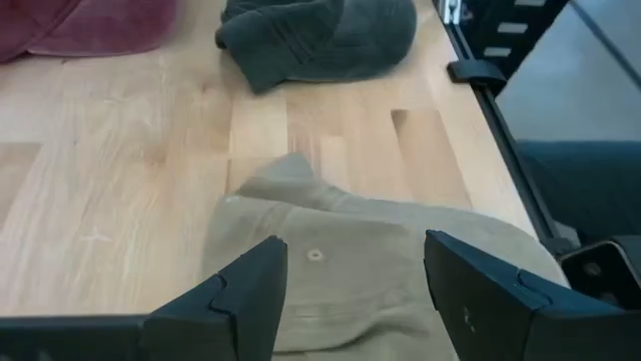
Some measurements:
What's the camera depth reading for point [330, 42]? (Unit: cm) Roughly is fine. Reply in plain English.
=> 29 centimeters from the camera.
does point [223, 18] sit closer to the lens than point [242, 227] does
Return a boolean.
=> False
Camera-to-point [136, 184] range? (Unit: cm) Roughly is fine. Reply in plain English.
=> Around 23 centimeters.
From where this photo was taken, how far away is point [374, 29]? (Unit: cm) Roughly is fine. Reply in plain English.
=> About 30 centimeters from the camera.
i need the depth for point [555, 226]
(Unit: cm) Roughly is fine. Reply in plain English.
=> Depth: 25 centimeters.
